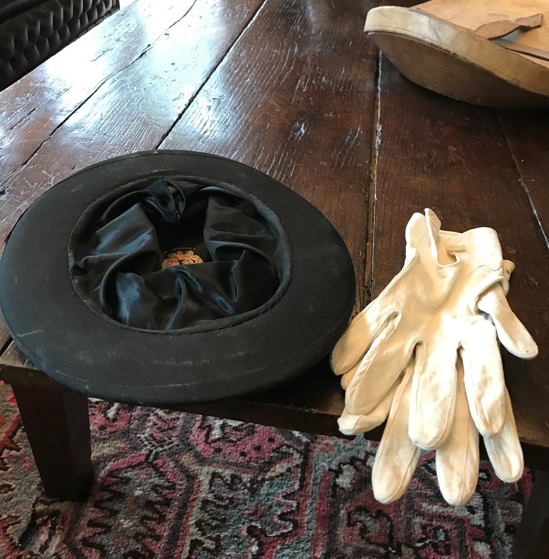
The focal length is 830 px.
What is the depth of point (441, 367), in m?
0.74
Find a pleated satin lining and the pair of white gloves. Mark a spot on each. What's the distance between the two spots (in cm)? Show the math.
Pleated satin lining: at (169, 226), depth ≈ 84.4 cm
Pair of white gloves: at (436, 363), depth ≈ 74.2 cm
Offset across the image ≈ 28.1 cm
Depth offset = 84.4 - 74.2 = 10.2 cm
Total distance = √(offset across the image² + depth offset²) = √(28.1² + 10.2²) = 29.9 cm
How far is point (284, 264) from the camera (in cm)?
78.1
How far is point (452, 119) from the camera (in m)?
1.13
